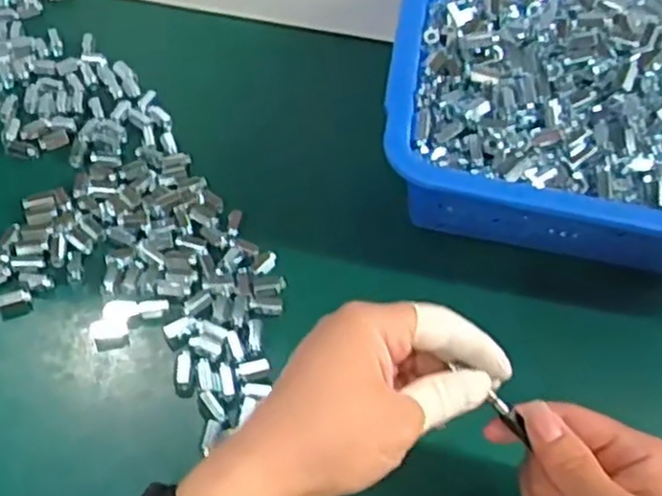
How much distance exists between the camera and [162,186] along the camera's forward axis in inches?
20.43

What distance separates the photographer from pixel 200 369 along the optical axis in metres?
0.445

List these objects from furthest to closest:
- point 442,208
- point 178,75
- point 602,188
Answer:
point 178,75, point 442,208, point 602,188

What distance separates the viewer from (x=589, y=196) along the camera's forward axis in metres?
0.444

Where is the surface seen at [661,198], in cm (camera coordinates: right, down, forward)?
(19.6, -3.0, 45.6)

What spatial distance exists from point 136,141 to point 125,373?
18.9cm

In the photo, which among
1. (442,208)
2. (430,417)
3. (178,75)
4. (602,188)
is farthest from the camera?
(178,75)

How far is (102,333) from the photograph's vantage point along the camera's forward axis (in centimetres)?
45.7

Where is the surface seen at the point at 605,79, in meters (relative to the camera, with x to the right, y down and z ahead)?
(0.178, -0.110, 0.492)

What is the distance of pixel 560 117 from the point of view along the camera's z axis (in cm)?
48.1

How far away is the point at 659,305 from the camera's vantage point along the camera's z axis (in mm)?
527

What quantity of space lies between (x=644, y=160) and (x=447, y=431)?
0.666 feet

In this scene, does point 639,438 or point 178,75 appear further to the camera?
point 178,75

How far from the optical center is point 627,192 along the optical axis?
0.453 metres

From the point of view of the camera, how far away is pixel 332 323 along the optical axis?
1.160ft

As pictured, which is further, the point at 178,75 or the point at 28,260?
the point at 178,75

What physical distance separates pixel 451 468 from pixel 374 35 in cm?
37.9

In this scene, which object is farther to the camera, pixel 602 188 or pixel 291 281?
pixel 291 281

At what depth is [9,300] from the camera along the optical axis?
1.497 feet

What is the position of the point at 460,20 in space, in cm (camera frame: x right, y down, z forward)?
(9.1, -16.3, 52.8)

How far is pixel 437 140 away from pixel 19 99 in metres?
0.332

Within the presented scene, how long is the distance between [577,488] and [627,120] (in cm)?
23.9

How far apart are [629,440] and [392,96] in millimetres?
243
